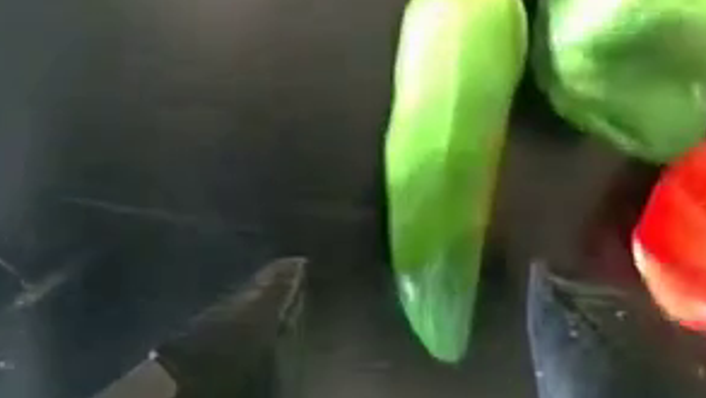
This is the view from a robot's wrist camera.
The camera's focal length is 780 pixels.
Locate a green chilli with one point. Answer 'n/a' if you can't see it.
=> x=451, y=157
Estimate depth: pixel x=116, y=179.
=> From where the picture was taken, pixel x=116, y=179 is about 10.5 cm away.
